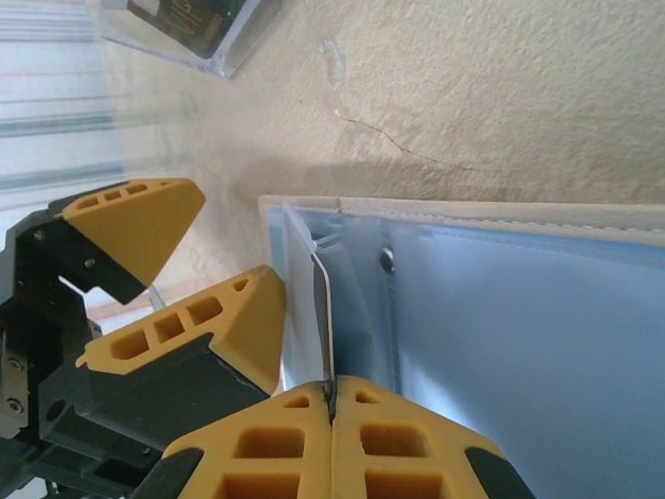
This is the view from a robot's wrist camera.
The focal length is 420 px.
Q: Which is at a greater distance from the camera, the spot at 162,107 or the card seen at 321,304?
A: spot at 162,107
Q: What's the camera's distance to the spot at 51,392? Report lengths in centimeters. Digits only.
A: 11.6
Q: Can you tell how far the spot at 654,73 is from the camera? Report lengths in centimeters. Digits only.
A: 5.5
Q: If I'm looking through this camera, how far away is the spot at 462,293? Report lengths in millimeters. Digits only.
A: 89
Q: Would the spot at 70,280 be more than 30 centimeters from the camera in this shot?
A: No
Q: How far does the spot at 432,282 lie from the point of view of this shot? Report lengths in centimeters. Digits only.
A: 9.6
